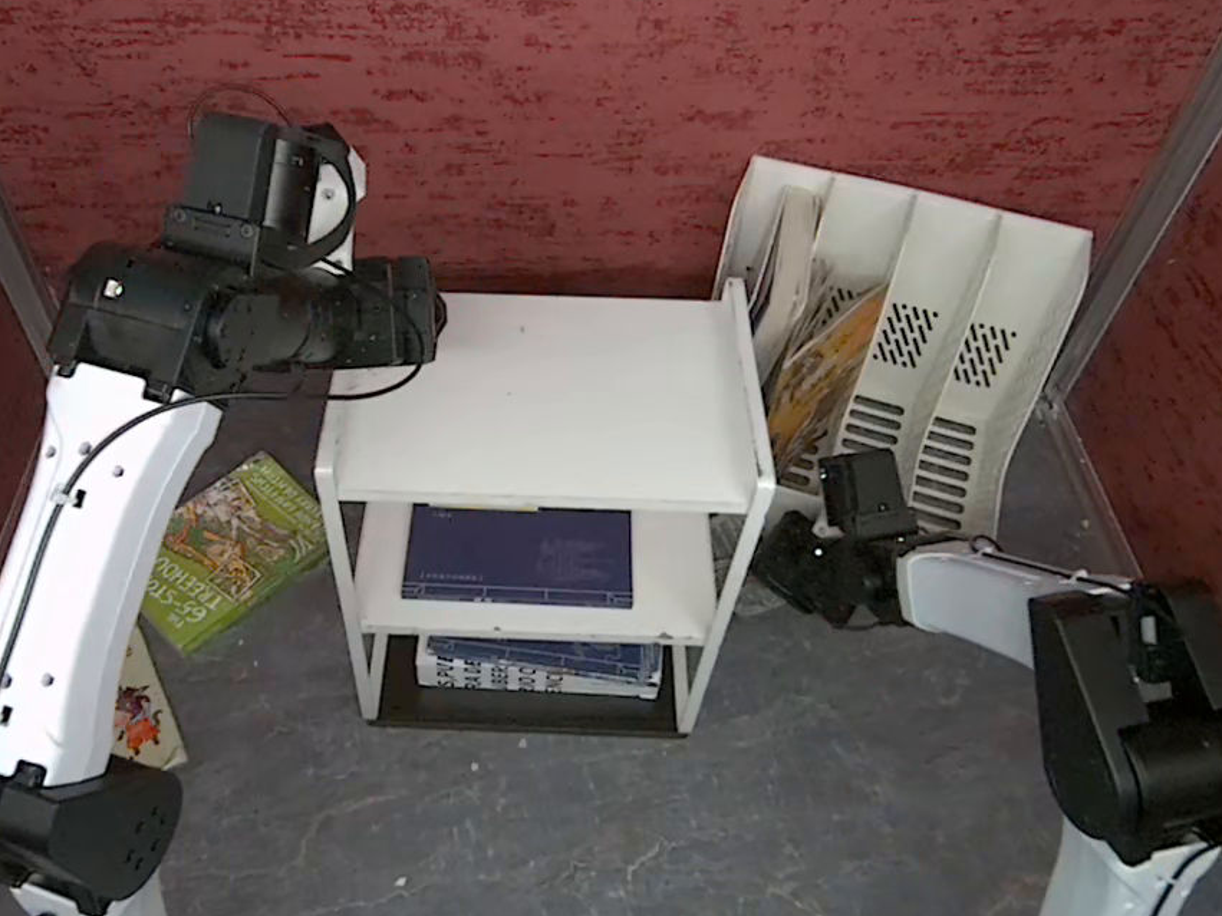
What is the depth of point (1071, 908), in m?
0.60
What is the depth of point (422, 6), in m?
0.93
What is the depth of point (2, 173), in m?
1.06
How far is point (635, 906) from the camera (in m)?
0.85
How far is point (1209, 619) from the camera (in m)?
0.55
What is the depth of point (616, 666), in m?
0.91
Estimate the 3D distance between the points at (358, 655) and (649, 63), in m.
0.60
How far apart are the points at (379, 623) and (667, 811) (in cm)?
30.6
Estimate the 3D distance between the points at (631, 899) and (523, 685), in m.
0.20
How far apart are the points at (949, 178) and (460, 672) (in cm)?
70.9
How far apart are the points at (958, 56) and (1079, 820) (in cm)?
71.5
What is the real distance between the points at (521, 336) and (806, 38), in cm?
43.1
